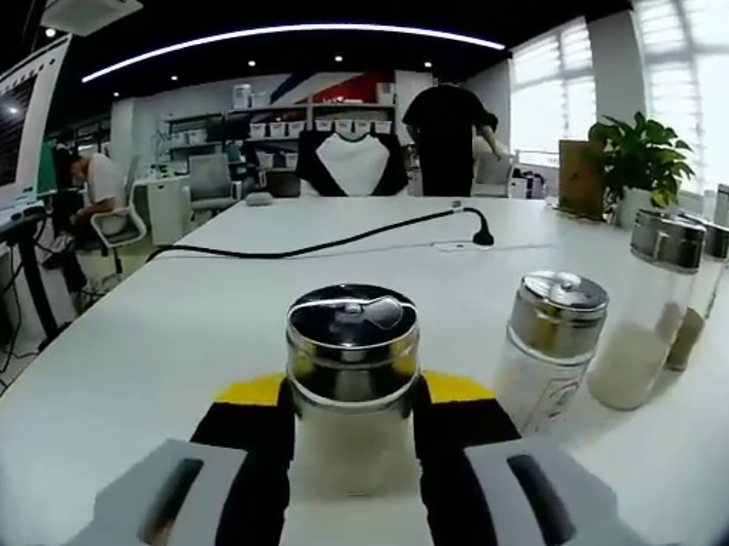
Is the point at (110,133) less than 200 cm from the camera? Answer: No.
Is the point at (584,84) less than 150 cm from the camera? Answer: No.
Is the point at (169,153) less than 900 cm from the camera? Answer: Yes.
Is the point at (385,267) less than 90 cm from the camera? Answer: Yes.
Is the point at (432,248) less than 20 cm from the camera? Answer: No.
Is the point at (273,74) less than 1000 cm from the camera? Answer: Yes.
